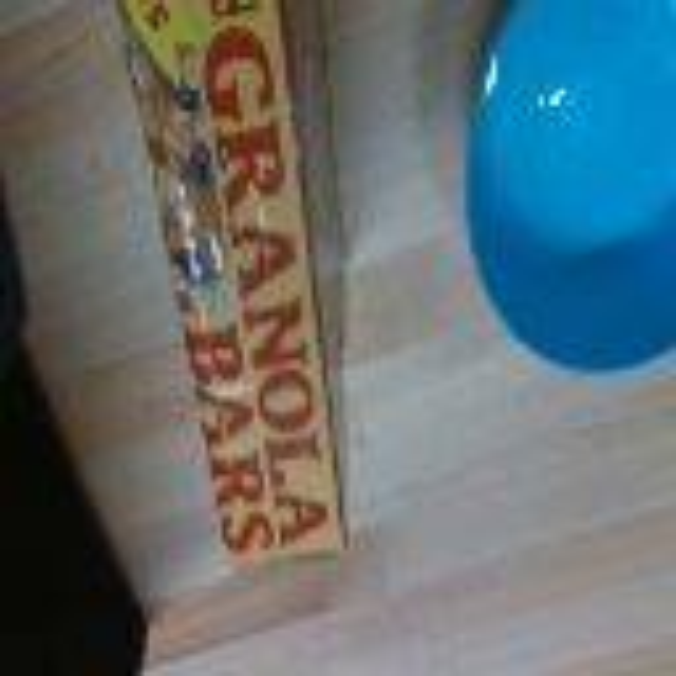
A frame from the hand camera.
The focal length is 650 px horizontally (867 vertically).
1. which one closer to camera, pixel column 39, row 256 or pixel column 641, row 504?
pixel column 39, row 256
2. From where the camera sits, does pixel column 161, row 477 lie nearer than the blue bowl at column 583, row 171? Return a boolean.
false
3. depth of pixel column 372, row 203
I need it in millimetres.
about 286 mm
